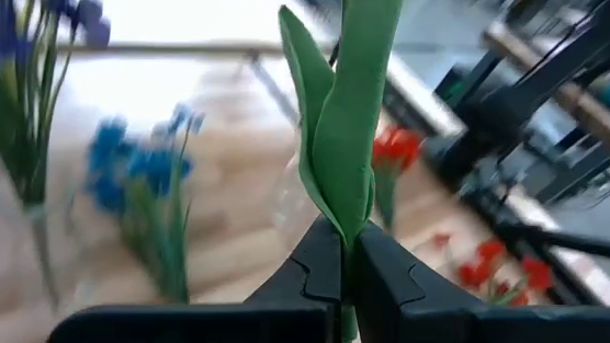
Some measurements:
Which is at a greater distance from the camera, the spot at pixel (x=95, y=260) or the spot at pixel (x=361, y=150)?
The spot at pixel (x=95, y=260).

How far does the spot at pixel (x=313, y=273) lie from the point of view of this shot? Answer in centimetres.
About 6.9cm.

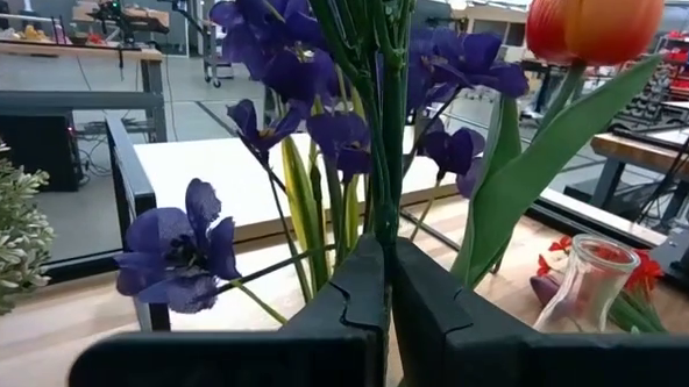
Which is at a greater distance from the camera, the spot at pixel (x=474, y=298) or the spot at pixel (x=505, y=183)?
The spot at pixel (x=505, y=183).

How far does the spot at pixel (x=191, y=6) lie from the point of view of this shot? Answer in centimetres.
About 578.6cm.

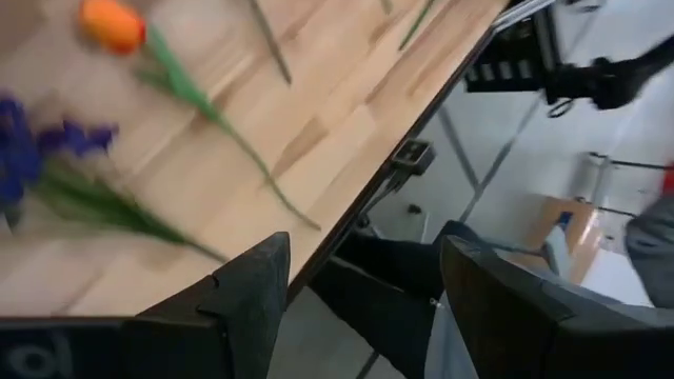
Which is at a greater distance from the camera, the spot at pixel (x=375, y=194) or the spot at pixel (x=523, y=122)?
The spot at pixel (x=523, y=122).

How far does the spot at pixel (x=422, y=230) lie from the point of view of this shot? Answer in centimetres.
About 201.3cm.

